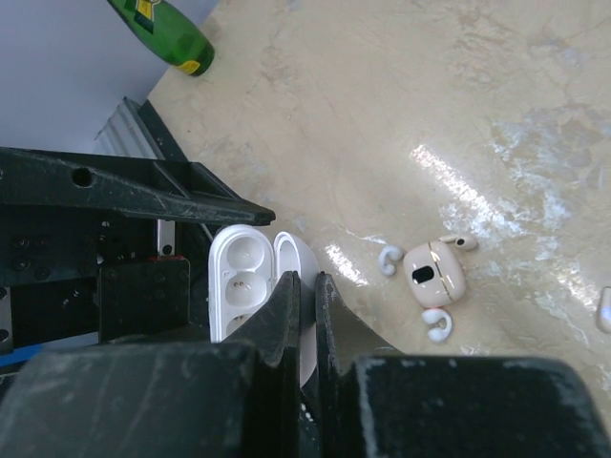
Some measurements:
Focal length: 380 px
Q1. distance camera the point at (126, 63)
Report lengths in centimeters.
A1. Depth: 62cm.

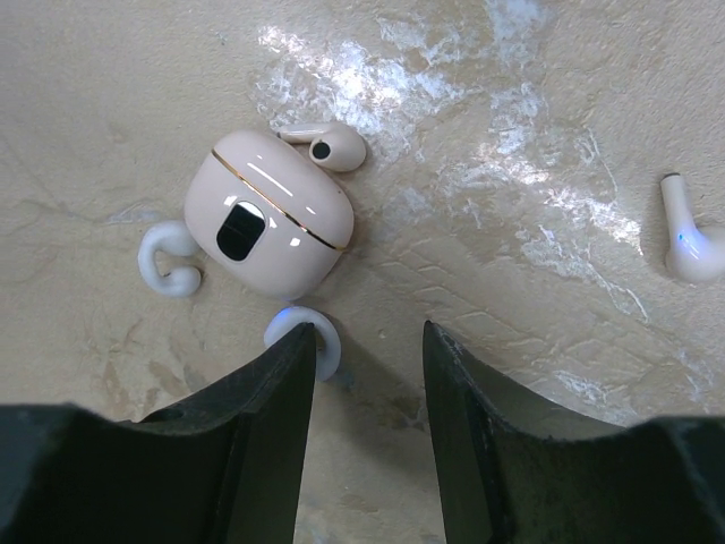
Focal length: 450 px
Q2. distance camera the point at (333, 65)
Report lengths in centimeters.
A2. Depth: 15cm.

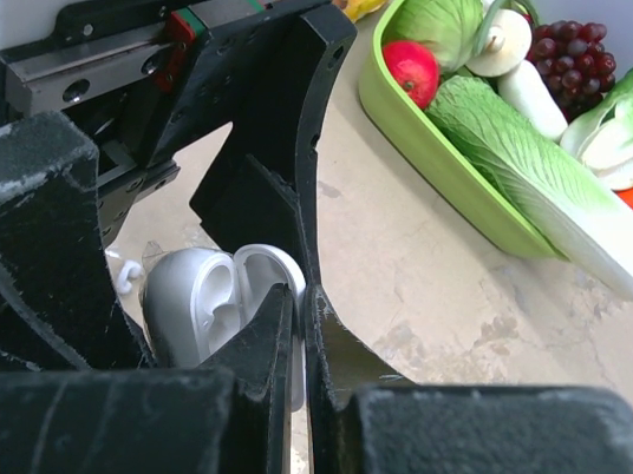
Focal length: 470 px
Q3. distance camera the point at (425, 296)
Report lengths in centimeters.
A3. Depth: 50cm.

